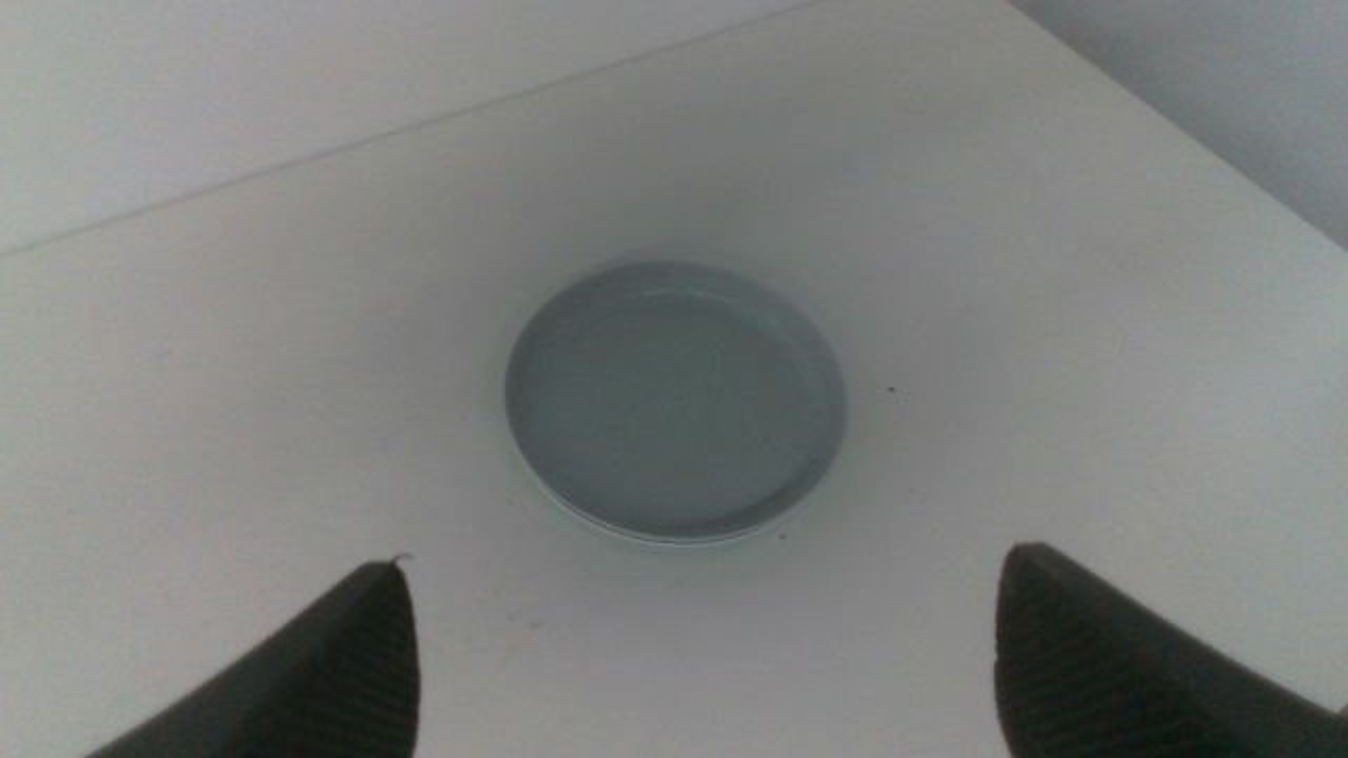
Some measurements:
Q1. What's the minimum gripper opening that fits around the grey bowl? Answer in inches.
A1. ~7.3 in.

